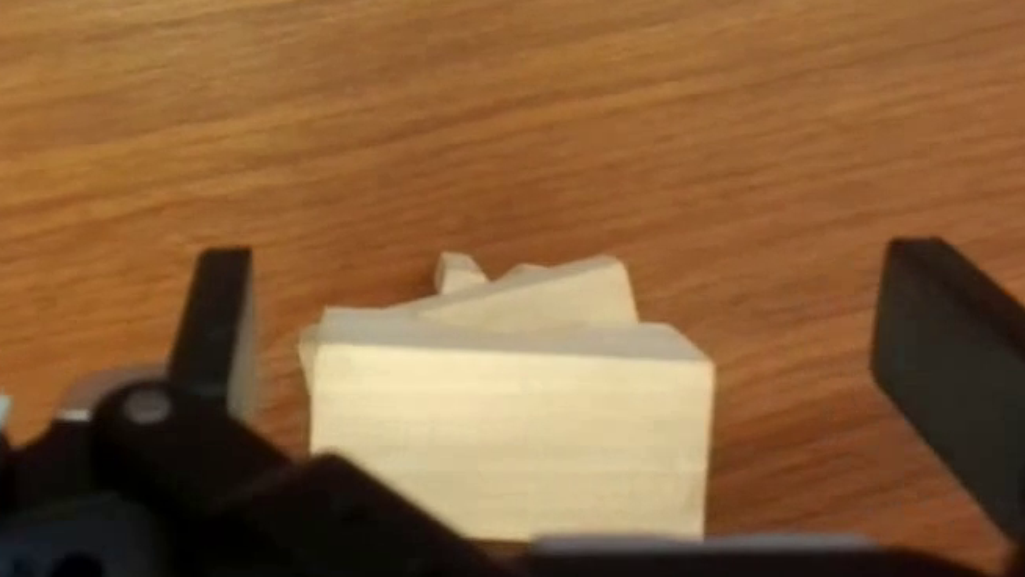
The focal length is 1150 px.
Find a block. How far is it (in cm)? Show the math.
Location: (535, 428)
Opposite edges: (311, 418), (709, 438)
Apparent size = √((709 - 311)² + (438 - 418)²) = 399 px
Physical size ≈ 6.3 cm
Distance = focal length × physical size / apparent size = 1150 × 6.3 / 399 = 18.2 cm
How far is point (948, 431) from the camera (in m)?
0.143
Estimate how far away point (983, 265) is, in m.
0.251
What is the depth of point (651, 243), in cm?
25.3
